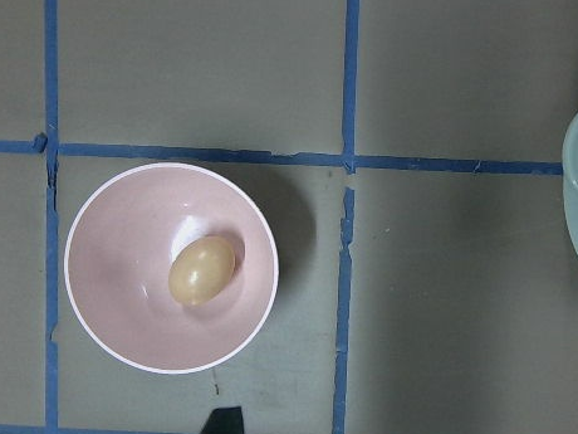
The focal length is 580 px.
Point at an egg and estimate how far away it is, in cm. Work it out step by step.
Position in the image: (202, 267)
Edge pixels: (174, 297), (228, 243)
Span in pixels = √((228 − 174)² + (297 − 243)²) = 76 px
Physical span ≈ 5.7 cm
Depth = focal length × physical span ÷ span in pixels = 580 × 5.7 ÷ 76 = 43.5 cm
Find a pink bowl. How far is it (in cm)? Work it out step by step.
Position in the image: (127, 235)
Edge pixels: (171, 164), (171, 372)
Span in pixels = 372 − 164 = 208 px
Physical span ≈ 15.0 cm
Depth = focal length × physical span ÷ span in pixels = 580 × 15.0 ÷ 208 = 41.8 cm
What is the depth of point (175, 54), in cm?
46.1
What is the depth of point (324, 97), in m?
0.465
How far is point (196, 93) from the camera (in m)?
0.464
